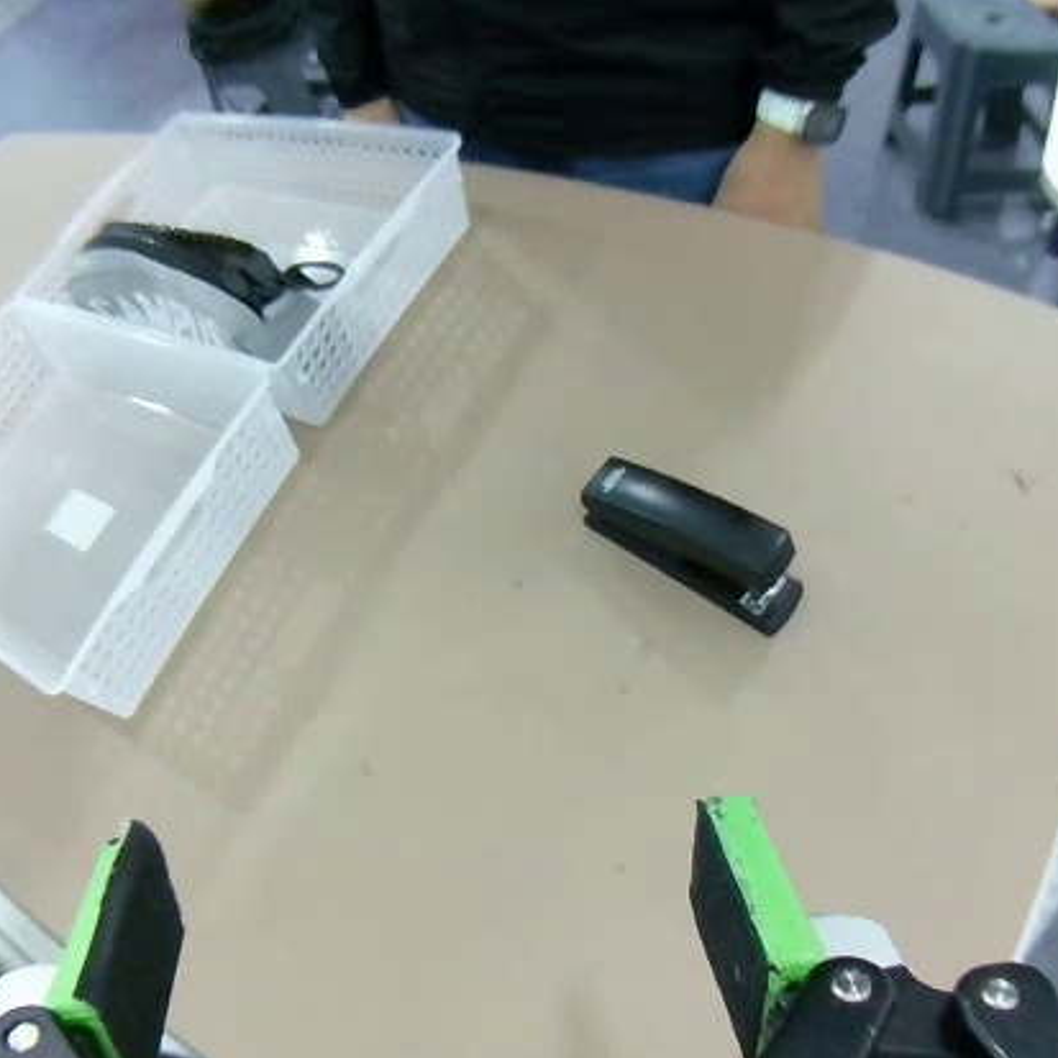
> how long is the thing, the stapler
11.9 centimeters.
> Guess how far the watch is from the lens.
57.9 centimeters.
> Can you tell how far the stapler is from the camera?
42.7 centimeters.
